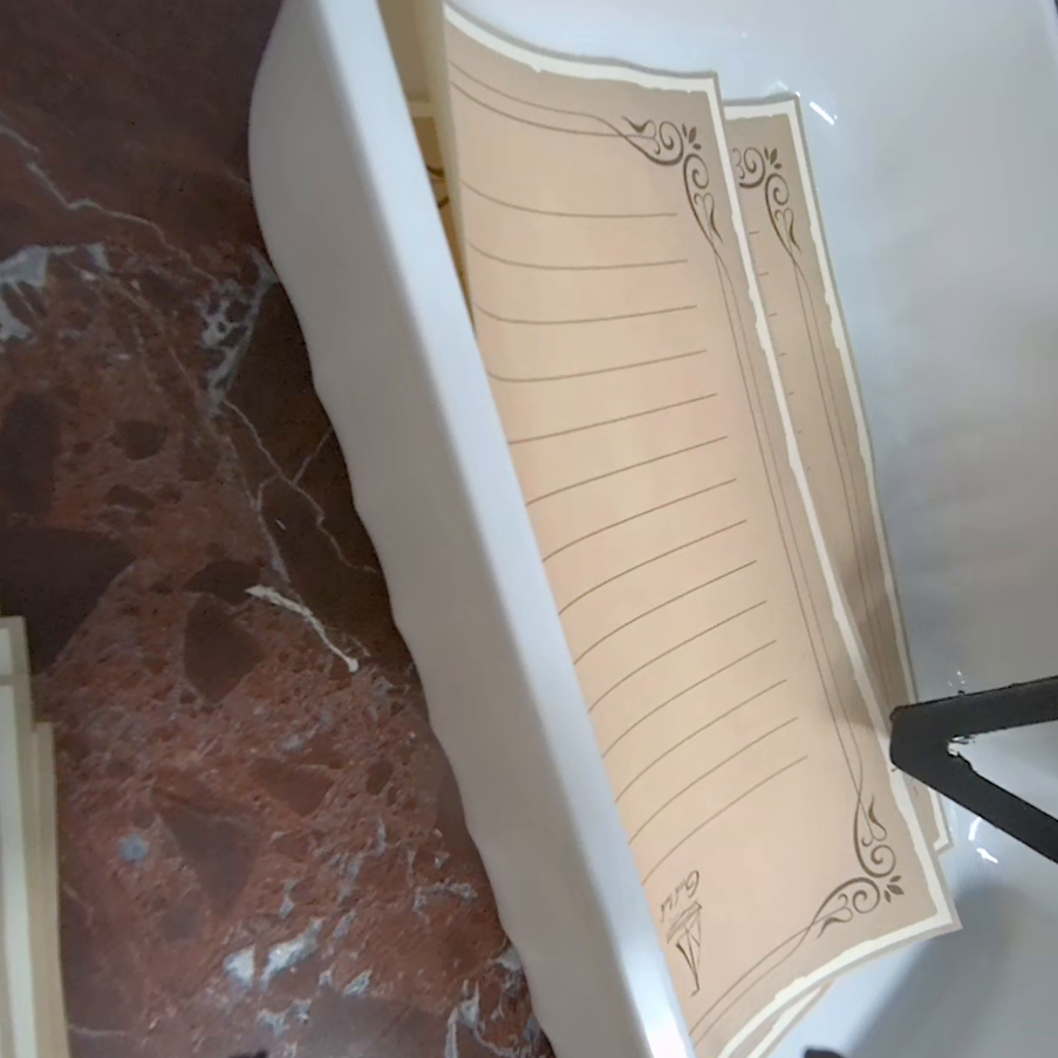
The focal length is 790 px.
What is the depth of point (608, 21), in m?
0.20
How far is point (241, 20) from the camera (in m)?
0.16
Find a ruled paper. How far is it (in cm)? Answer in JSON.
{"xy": [784, 859], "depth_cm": 24.6}
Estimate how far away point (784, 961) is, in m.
0.24
